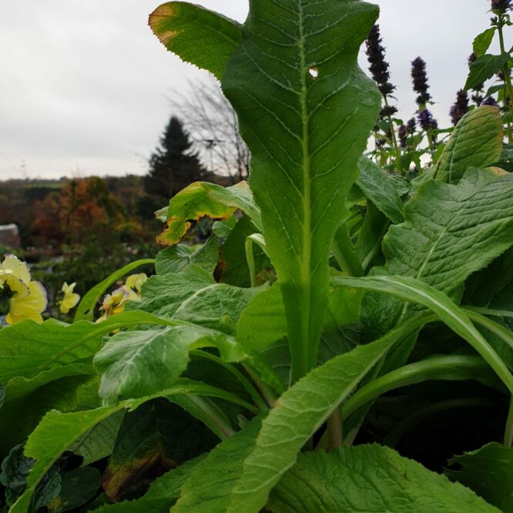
more distant: the leaf with serrated edge near (370, 484) or the small green leaflet near (471, 144) - The small green leaflet
lens-to-surface at (298, 7) distance - 55.0 centimeters
the large green leaf near (79, 426) distance to camera - 55.4 centimeters
camera range to the surface at (353, 6) - 54.7 centimeters
the green plant stem near (417, 376) z-depth - 58.2 centimeters
real distance the large green leaf near (79, 426) to the surface at (353, 6) - 35.7 centimeters
camera-to-surface at (295, 38) distance - 55.3 centimeters
depth to the surface at (313, 237) - 57.6 centimeters
